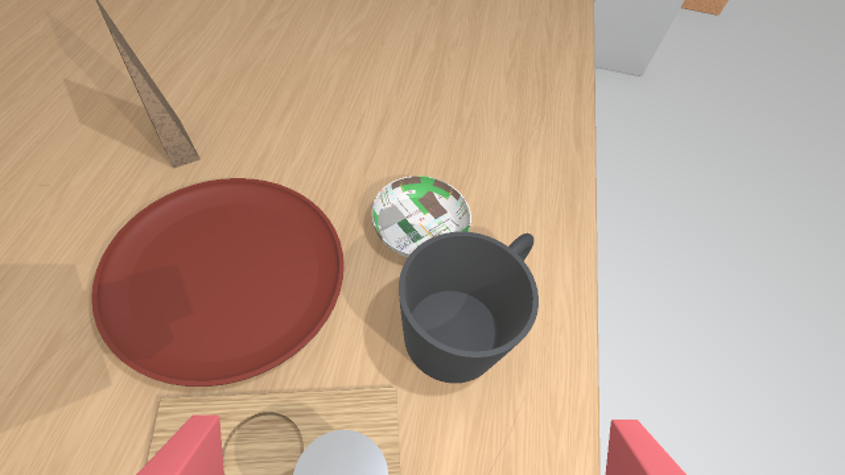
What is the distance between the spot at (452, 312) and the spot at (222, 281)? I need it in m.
0.182 m.
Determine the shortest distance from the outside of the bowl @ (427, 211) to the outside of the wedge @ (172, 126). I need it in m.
0.173 m.
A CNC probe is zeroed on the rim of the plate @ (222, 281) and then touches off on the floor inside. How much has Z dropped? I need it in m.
0.010 m.
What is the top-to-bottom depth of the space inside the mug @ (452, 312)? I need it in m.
0.067 m.
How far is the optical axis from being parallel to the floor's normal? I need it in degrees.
35°.
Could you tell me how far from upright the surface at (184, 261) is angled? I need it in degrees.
90°.
